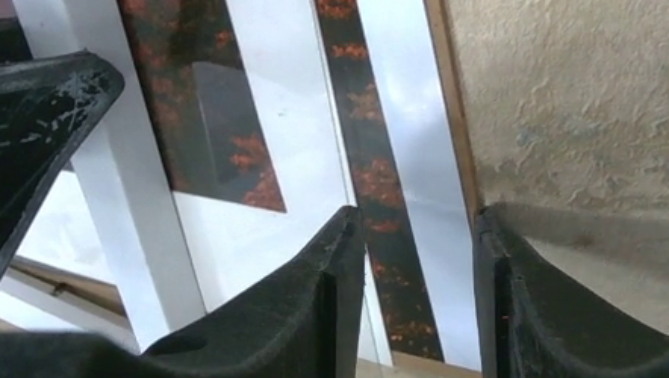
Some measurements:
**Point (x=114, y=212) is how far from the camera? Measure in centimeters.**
The depth is 20.9 centimeters.

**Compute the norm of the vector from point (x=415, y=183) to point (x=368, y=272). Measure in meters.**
Around 0.037 meters.

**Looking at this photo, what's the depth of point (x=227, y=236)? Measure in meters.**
That's 0.210 meters.

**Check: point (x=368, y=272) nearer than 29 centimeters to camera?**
Yes.

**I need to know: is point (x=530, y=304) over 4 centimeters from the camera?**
Yes.

